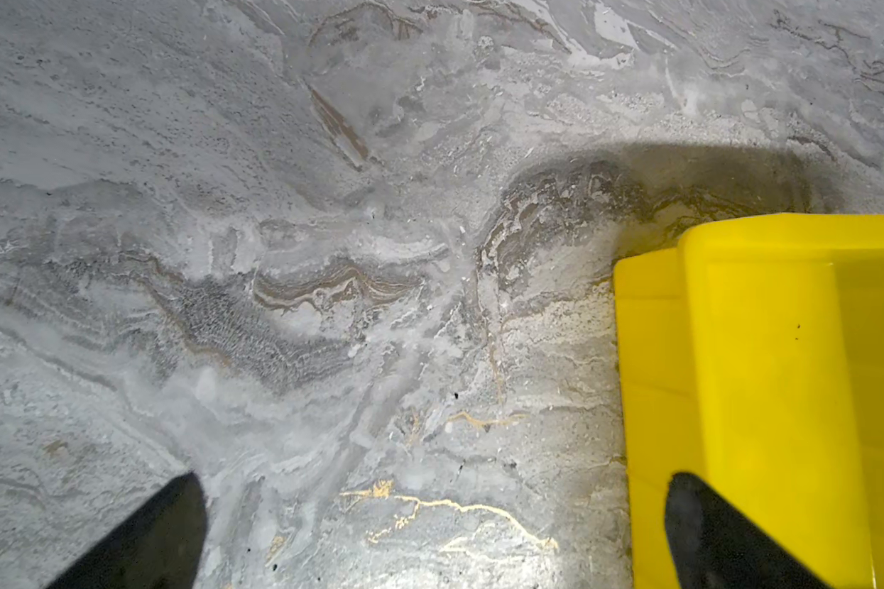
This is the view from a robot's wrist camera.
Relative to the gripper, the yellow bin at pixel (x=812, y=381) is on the right.
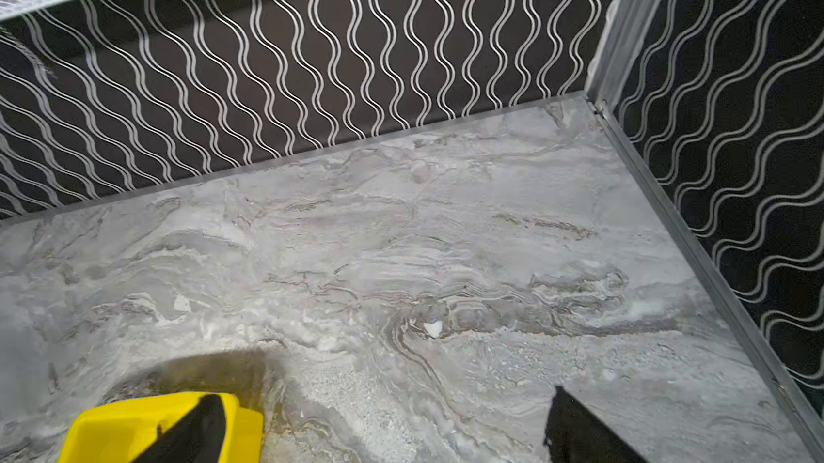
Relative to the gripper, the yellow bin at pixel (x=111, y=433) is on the left.
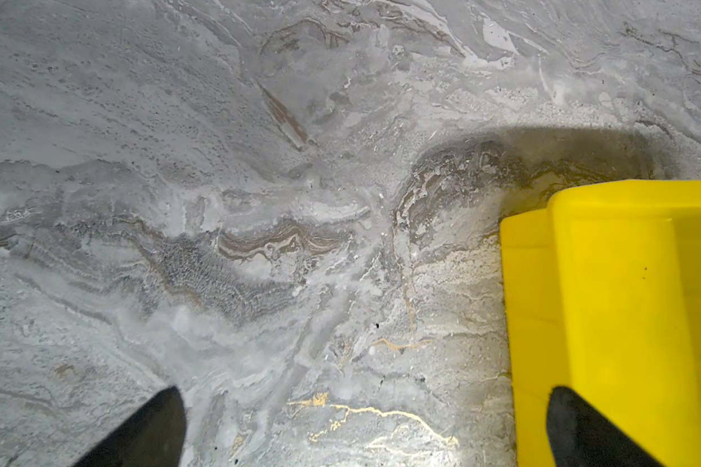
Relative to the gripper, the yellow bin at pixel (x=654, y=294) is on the right.
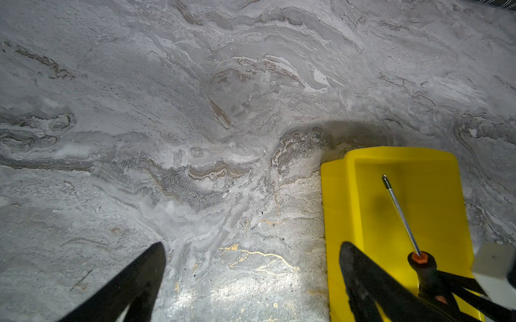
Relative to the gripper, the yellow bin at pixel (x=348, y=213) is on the right.
